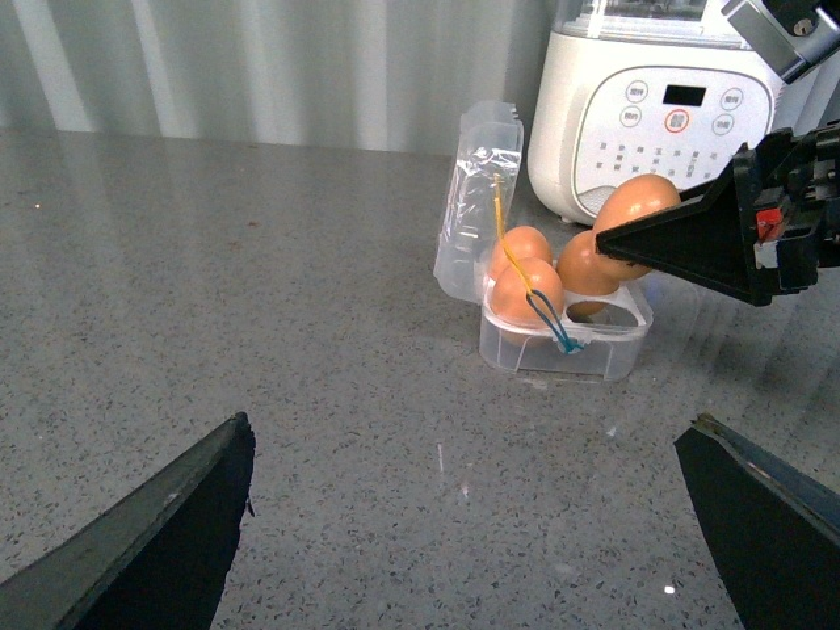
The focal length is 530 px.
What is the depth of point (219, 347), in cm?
32.3
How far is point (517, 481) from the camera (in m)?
0.24
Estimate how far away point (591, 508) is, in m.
0.23
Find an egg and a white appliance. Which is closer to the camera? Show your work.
Egg: pixel (649, 193), depth: about 27.9 cm
White appliance: pixel (654, 88), depth: about 41.6 cm
Compare the depths: 27.9 < 41.6
Closer to the camera: egg
